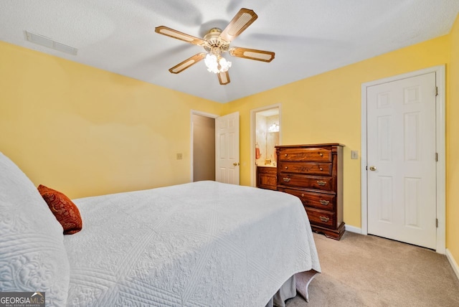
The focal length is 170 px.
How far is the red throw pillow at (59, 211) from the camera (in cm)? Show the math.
Endpoints: (42, 184), (72, 234)
Actual size ≈ 32.5 cm
Size in the image = √((72 - 42)² + (234 - 184)²) = 58 px
Depth = focal length × actual size / size in the image = 170 × 32.5 / 58 = 95.3 cm
